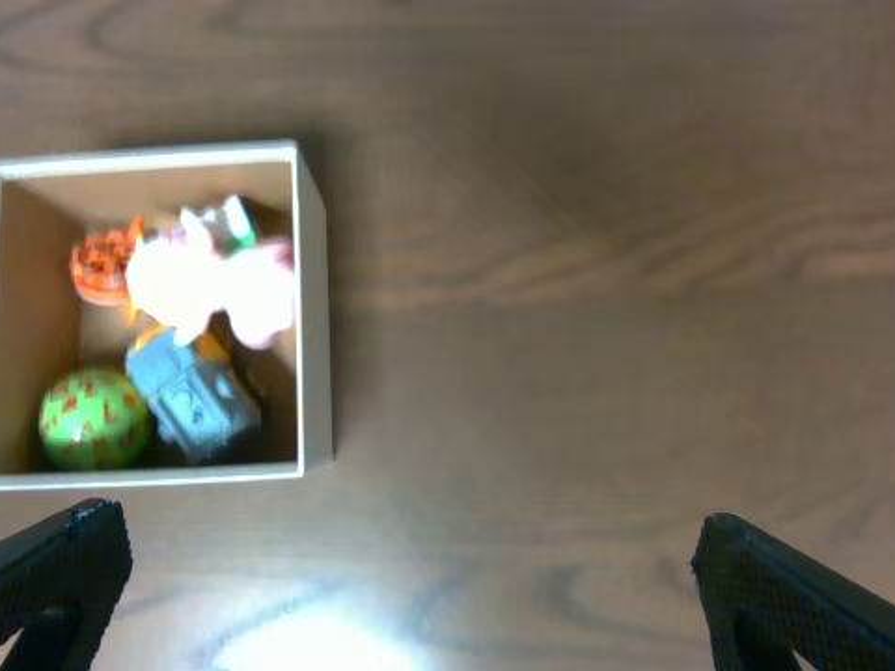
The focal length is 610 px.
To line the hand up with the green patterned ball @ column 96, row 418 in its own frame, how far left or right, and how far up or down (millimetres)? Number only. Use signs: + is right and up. (-193, -130)
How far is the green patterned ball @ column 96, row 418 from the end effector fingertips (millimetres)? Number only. 336
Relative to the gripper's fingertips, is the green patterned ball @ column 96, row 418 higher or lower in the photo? higher
